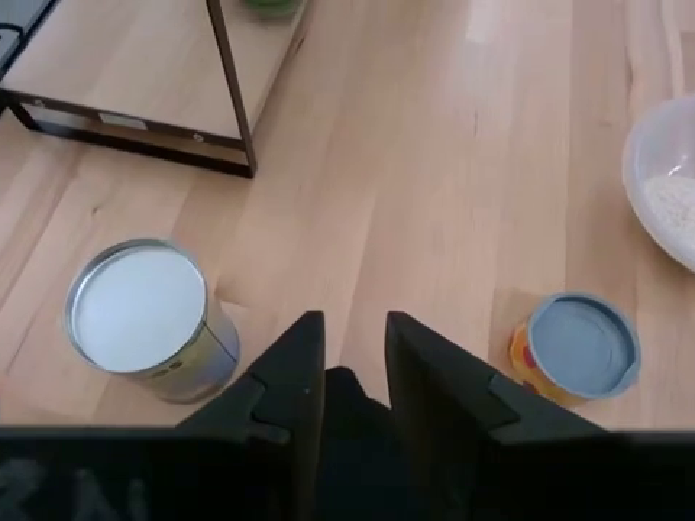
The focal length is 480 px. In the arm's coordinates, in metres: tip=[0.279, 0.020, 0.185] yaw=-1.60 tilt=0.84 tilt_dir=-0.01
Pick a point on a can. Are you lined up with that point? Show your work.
Can: pixel (151, 330)
Going straight down, the gripper lands at: (341, 436)
Gap right in the image ≈ -0.088 m
Gap up in the image ≈ 0.039 m
Image right, in the arm's axes = (cos(yaw), sin(yaw)) = (cos(-1.60), sin(-1.60)) = (-0.029, -1.000)
Image up, in the arm's axes = (-sin(yaw), cos(yaw)) = (1.000, -0.029)
Move = gap right * image right + gap up * image up = -0.088 * (-0.029, -1.000) + 0.039 * (1.000, -0.029) = (0.042, 0.087) m
Target = tip + move = (0.279, 0.020) + (0.042, 0.087) = (0.321, 0.107) m
Length of the move = sqrt(0.042^2 + 0.087^2) = 0.097 m
Lined up (within 0.02 m)? 0.097 >= 0.02, so no
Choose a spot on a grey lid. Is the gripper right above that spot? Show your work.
Grey lid: pixel (582, 335)
Going straight down, the gripper lands at: (341, 436)
Gap right in the image ≈ 0.147 m
Gap up in the image ≈ 0.058 m
Image right, in the arm's axes = (cos(yaw), sin(yaw)) = (cos(-1.60), sin(-1.60)) = (-0.029, -1.000)
Image up, in the arm's axes = (-sin(yaw), cos(yaw)) = (1.000, -0.029)
Move = gap right * image right + gap up * image up = 0.147 * (-0.029, -1.000) + 0.058 * (1.000, -0.029) = (0.054, -0.149) m
Target = tip + move = (0.279, 0.020) + (0.054, -0.149) = (0.333, -0.129) m
Length of the move = sqrt(0.054^2 + (-0.149)^2) = 0.158 m
Lined up (within 0.02 m)? 0.158 >= 0.02, so no
